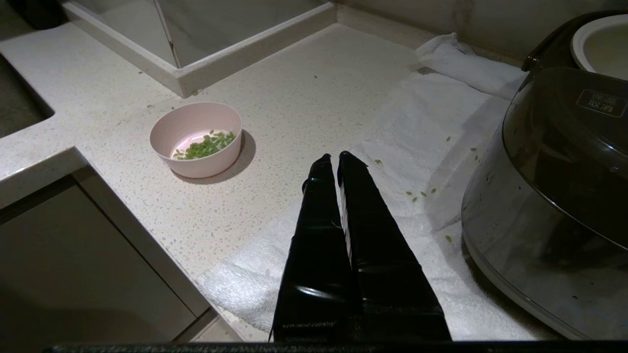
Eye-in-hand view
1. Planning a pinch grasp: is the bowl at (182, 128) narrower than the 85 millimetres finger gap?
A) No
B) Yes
A
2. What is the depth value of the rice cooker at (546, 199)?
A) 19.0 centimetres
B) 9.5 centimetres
A
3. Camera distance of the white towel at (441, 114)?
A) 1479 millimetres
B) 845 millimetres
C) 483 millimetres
C
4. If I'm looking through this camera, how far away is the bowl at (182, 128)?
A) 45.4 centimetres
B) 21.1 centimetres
A
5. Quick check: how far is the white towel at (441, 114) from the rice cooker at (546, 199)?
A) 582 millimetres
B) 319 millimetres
B
